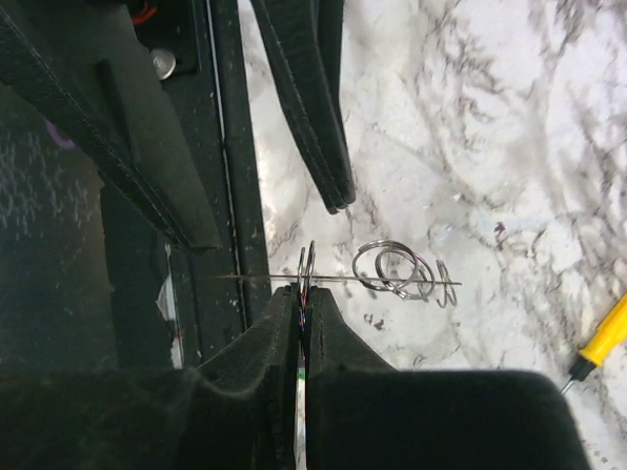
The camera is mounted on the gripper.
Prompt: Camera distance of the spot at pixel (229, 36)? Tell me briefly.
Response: The estimated depth of the spot at pixel (229, 36) from the camera is 16 in.

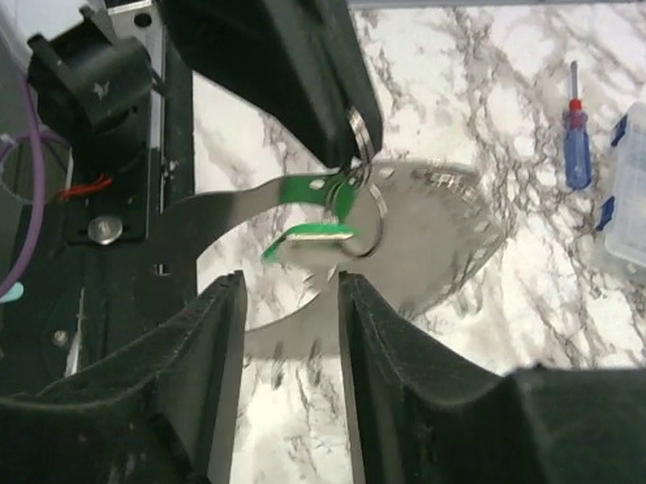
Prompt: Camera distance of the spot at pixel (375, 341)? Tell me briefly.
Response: The estimated depth of the spot at pixel (375, 341) from the camera is 4 in.

